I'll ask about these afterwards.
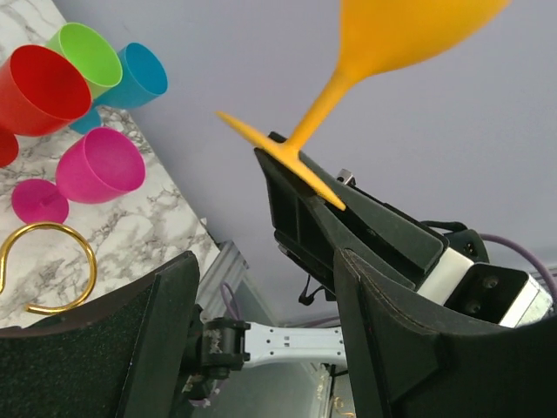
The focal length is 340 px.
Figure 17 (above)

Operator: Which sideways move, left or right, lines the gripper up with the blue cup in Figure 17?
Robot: left
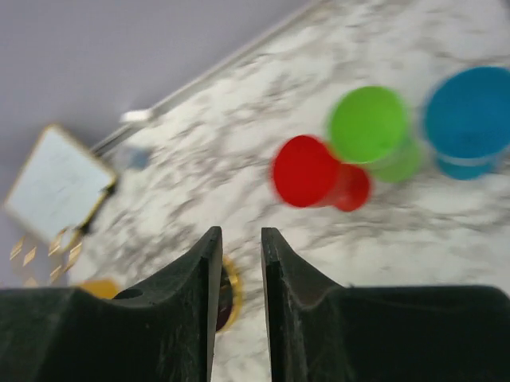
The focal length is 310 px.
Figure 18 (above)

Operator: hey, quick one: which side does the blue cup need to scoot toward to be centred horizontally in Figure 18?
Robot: left
